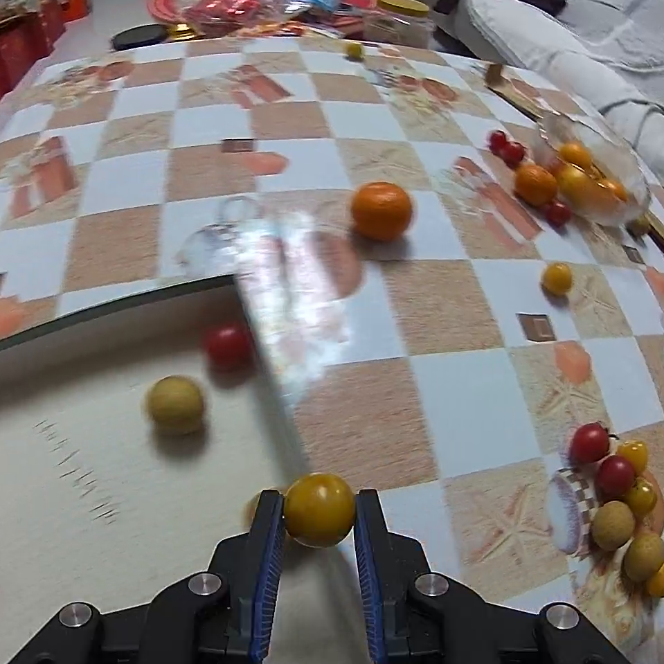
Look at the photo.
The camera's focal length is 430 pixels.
Looking at the picture, what's the actual width of the red tomato @ 229,346? (in mm) Number only.
=> 21
